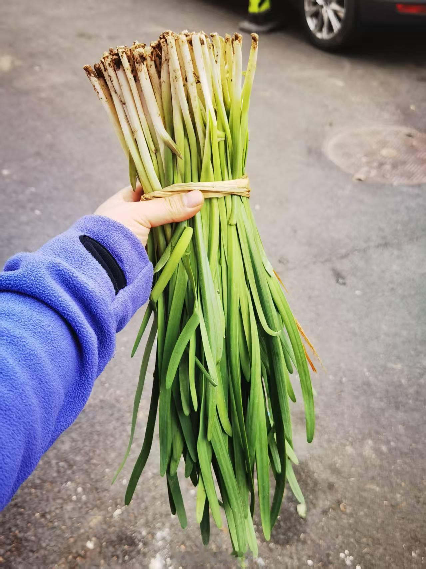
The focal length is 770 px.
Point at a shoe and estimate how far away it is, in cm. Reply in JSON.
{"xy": [262, 23], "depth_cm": 444.3}
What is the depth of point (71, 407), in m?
1.28
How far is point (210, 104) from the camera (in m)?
1.39
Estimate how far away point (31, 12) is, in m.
4.80
